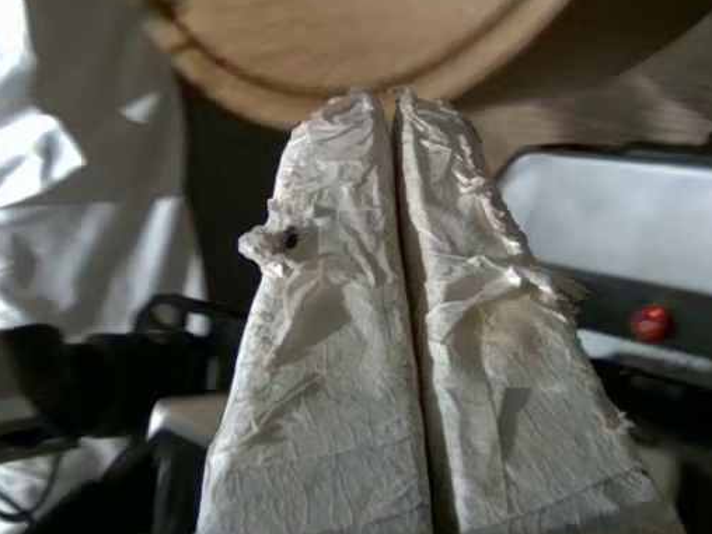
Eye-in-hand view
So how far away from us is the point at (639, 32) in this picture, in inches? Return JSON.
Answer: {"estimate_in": 15.7}
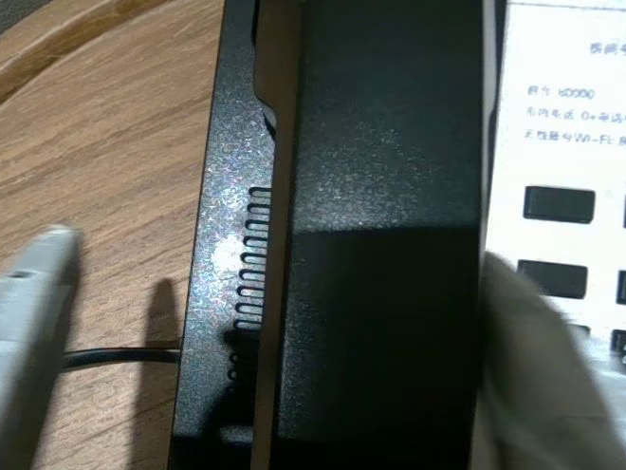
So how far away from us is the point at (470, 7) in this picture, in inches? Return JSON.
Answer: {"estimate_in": 4.7}
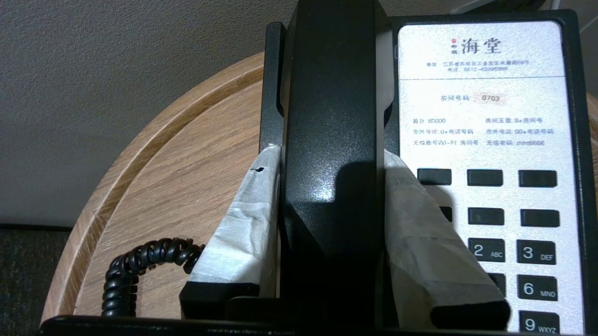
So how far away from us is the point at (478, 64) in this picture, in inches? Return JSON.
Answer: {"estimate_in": 5.7}
